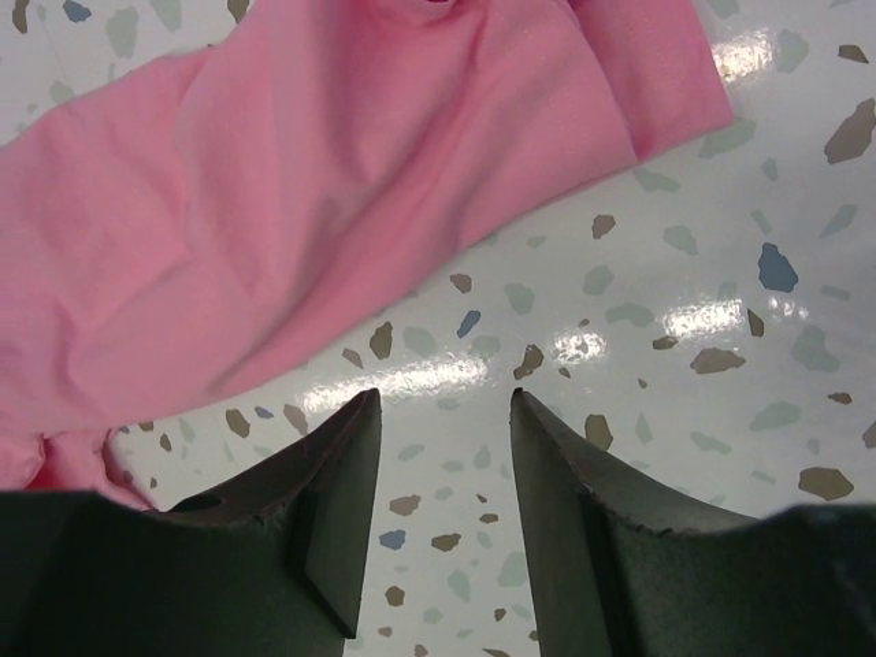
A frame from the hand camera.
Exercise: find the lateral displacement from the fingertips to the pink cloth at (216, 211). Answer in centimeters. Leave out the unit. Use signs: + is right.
-9.9
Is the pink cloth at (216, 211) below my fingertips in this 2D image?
no
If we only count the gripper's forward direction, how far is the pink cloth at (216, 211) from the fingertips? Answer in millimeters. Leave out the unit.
107
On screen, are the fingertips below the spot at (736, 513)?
no
